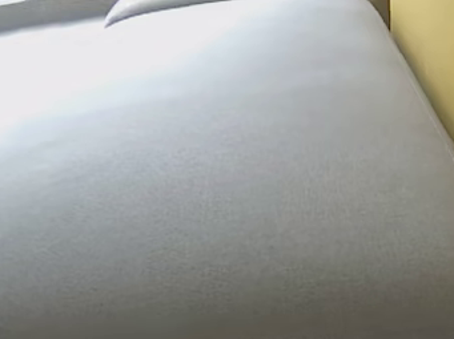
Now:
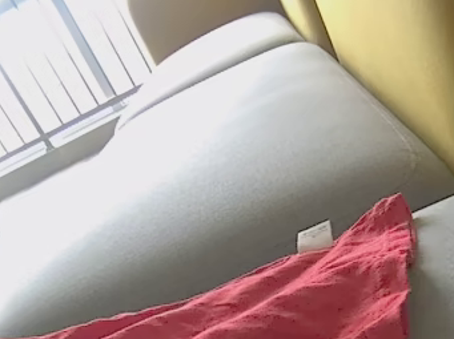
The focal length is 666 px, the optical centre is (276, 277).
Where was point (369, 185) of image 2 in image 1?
[436, 309]
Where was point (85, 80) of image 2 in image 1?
out of view
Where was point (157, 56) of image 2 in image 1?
out of view
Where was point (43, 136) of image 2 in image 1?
out of view
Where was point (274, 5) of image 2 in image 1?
out of view
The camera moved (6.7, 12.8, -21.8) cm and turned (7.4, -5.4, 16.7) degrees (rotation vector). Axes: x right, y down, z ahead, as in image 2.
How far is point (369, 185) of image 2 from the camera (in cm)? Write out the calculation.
Match in image 1: (436, 309)
Lens distortion: small
Without the rotation = (436, 309) rotated by (-7.4, 5.4, -16.7) degrees = (521, 338)
Disparity in y = 338 - 185 = 153 px
Pixels from centre = 338 - 277 = 61 px
Depth = (focal length × move down - pixels from centre × move ahead) / disparity = (666 × 12.8 - 61 × (-21.8)) / 153 = (8524.8 - (-1329.8)) / 153 = 9854.6 / 153 = 64.4 cm
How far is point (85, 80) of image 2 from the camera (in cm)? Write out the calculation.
Match in image 1: out of view, so can't triangulate
Estimated depth ≈ 351.4 cm
